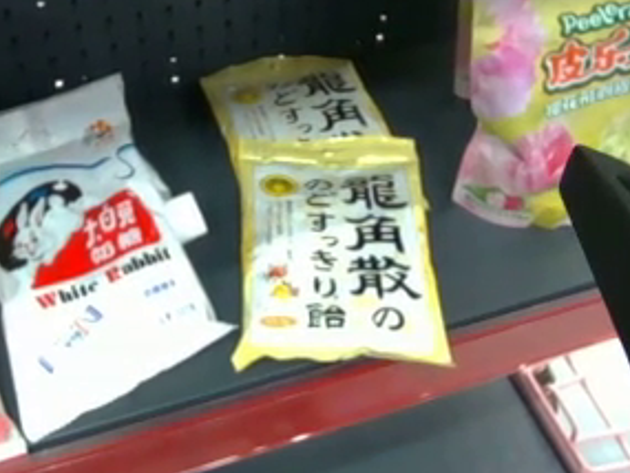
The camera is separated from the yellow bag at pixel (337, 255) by 48.5 cm.
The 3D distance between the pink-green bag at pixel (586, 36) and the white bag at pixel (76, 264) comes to 34.6 cm.
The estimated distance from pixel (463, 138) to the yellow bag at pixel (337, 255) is 18.1 cm.
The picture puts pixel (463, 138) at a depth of 60.1 cm.
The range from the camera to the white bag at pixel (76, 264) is 44.2 cm.
